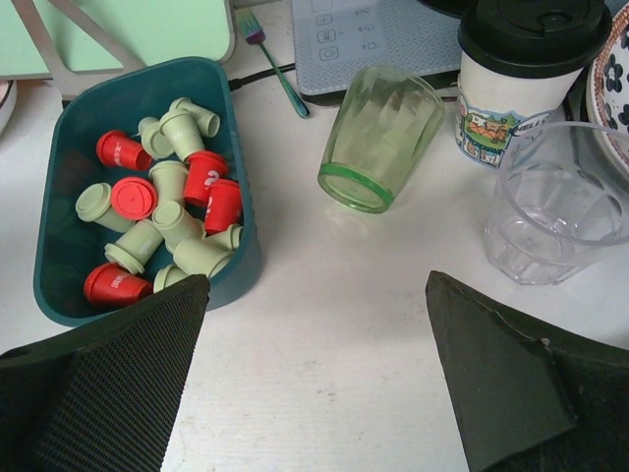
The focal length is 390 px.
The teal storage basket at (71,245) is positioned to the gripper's left.
